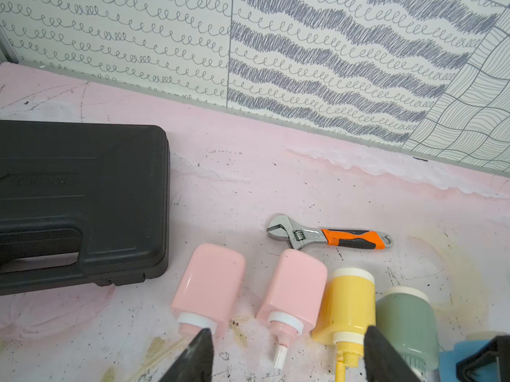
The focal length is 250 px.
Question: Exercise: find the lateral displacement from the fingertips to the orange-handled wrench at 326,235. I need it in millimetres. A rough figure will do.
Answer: right by 55

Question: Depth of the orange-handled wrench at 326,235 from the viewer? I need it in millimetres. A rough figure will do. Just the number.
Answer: 368

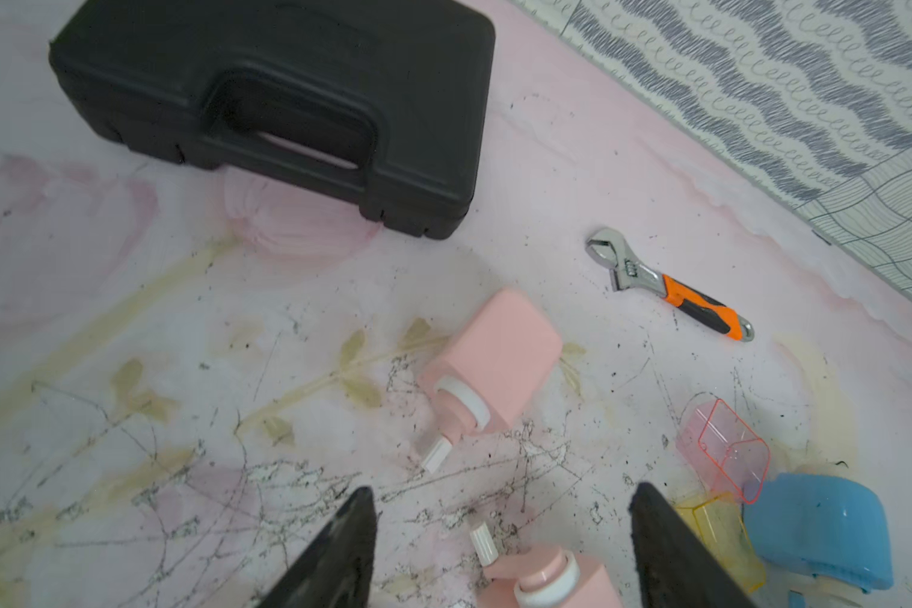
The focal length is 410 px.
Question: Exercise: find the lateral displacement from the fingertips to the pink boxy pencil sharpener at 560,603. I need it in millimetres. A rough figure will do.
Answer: right by 27

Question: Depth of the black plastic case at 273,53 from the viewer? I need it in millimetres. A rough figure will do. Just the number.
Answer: 248

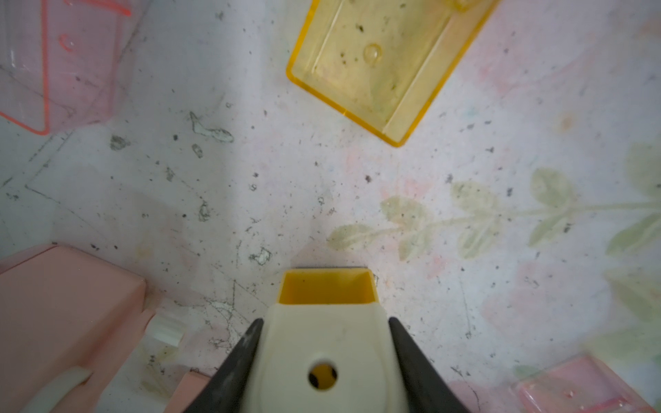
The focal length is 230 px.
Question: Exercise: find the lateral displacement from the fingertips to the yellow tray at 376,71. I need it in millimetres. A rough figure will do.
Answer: right by 21

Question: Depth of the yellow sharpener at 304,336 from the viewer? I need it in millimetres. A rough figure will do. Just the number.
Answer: 77

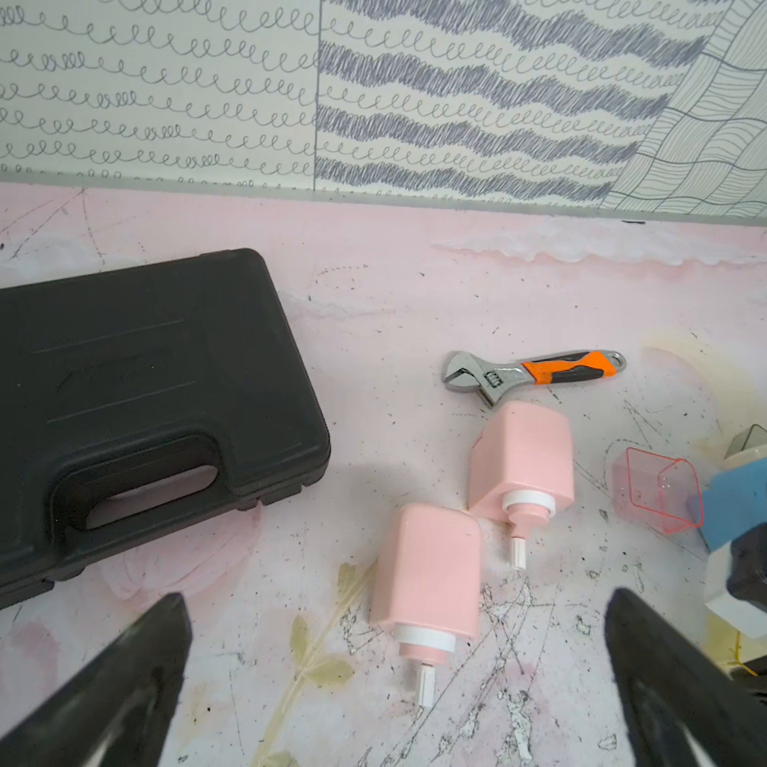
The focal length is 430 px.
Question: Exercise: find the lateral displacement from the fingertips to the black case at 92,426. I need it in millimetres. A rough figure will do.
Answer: left by 185

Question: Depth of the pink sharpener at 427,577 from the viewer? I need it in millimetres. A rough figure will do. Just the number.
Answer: 242

